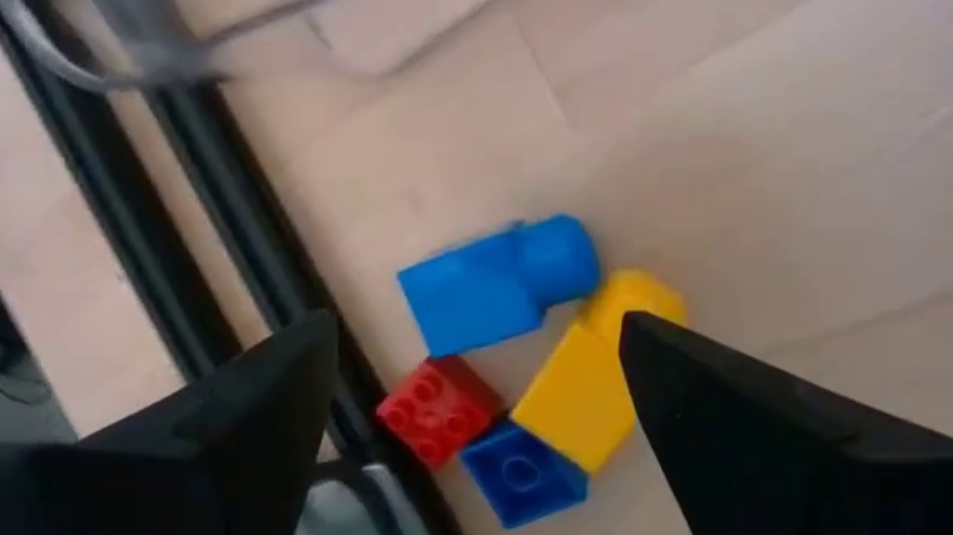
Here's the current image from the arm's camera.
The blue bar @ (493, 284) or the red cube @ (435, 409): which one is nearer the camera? blue bar
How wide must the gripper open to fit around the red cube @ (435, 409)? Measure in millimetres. 36
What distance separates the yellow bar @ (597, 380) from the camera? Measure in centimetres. 16.1
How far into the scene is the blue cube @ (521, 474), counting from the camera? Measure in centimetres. 18.0
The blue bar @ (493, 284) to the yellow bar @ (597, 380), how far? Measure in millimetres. 42
